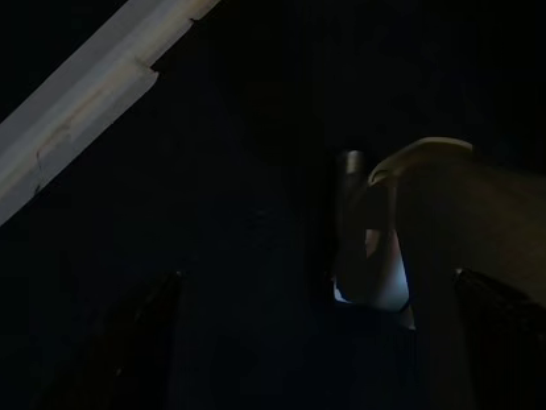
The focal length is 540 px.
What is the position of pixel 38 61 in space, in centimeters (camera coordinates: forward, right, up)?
(53.5, -22.8, 14.0)

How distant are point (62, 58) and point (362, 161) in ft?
1.068

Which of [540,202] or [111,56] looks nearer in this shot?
[540,202]

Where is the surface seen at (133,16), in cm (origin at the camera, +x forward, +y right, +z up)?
(54.0, -13.6, 18.5)

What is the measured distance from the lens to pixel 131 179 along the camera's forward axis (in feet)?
1.858

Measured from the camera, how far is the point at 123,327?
8.4 cm

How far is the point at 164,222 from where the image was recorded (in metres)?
0.579

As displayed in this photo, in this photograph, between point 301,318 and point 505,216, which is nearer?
point 505,216

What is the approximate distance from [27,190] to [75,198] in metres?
0.047

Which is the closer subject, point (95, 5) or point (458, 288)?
point (458, 288)

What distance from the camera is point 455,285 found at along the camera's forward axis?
0.110m

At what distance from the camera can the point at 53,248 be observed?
56.6 cm

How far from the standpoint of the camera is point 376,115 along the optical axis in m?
0.608

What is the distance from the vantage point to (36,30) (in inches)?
20.92

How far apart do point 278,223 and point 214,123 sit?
0.432ft

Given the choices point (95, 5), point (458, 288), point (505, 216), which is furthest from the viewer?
point (95, 5)

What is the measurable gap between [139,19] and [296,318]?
0.360 metres

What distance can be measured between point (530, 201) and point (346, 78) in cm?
46.4

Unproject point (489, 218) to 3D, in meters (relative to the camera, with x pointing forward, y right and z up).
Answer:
(0.154, 0.063, -0.004)

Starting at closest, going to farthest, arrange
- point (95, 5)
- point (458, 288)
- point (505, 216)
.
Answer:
point (458, 288) → point (505, 216) → point (95, 5)

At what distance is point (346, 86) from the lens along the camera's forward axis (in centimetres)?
59.9

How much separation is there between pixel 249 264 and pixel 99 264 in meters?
0.161

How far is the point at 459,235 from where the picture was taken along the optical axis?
0.519ft
